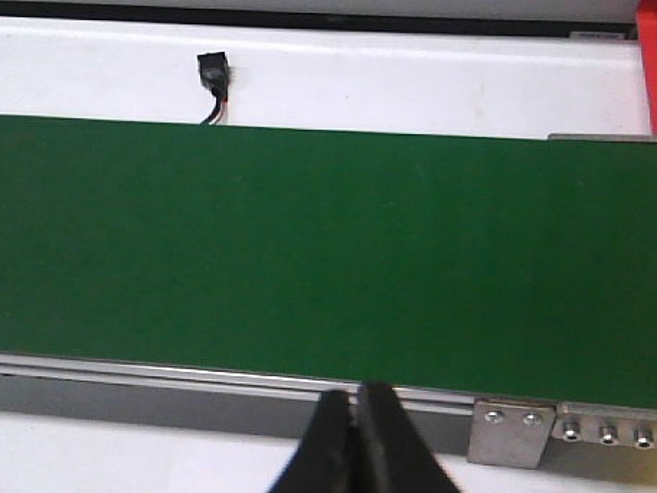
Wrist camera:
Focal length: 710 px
Q1. depth of point (651, 479)
A1. That's 13.1 inches.

Q2. Compute the depth of point (371, 482) in camera coordinates.
A2. Point (371, 482) sits about 3.4 inches away.

Q3. Estimate how far from the lens point (522, 235) is.
A3. Maybe 13.3 inches.

Q4. Which is the far one, point (631, 10) or point (22, 421)?
A4. I'd go with point (631, 10).

